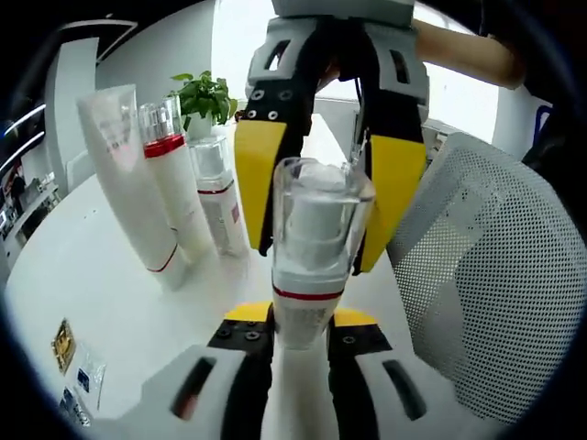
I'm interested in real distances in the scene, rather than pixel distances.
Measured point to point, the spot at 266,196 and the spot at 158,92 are 299.8 centimeters apart.
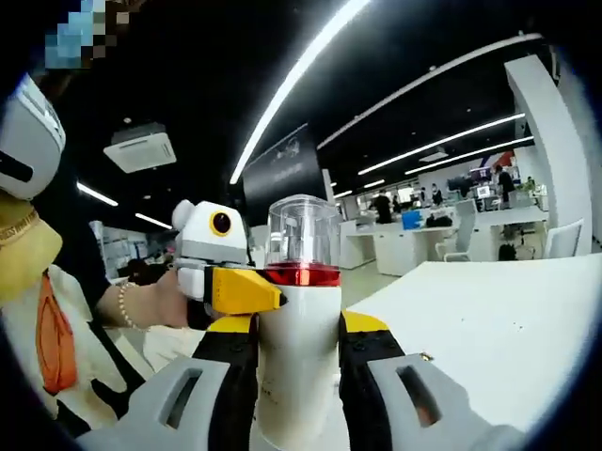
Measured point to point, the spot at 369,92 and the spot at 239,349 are 315.9 centimeters apart.
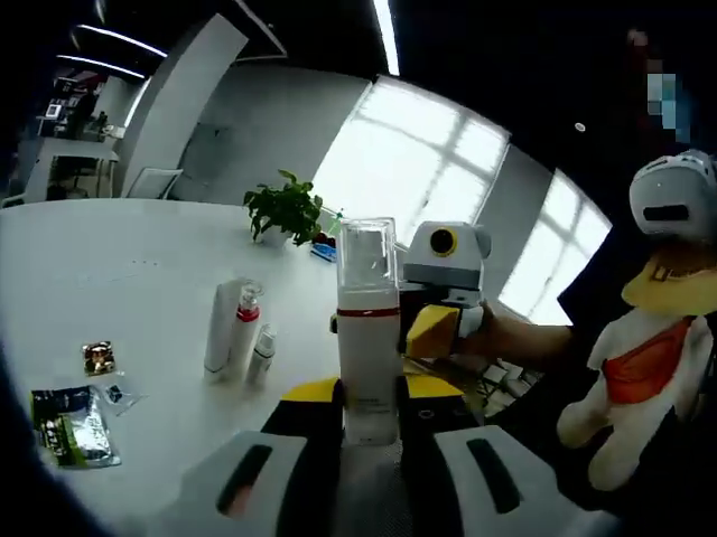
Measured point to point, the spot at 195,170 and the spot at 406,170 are 294.6 centimeters apart.
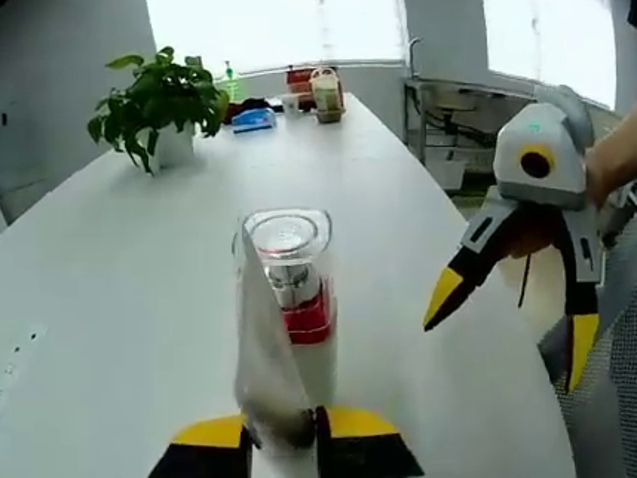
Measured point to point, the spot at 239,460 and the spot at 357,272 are 29.6 centimeters apart.
